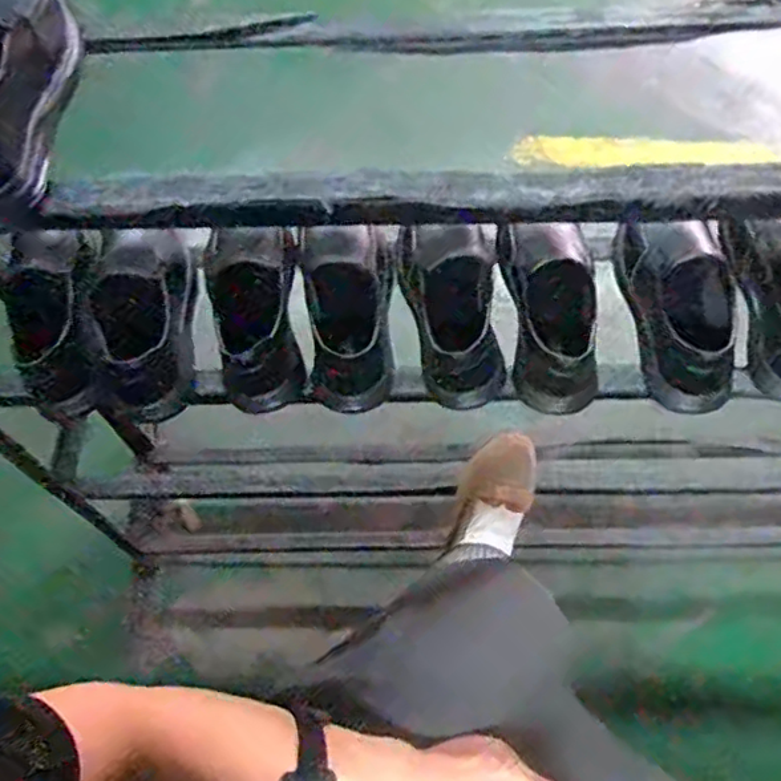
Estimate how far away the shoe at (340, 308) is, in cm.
78.2
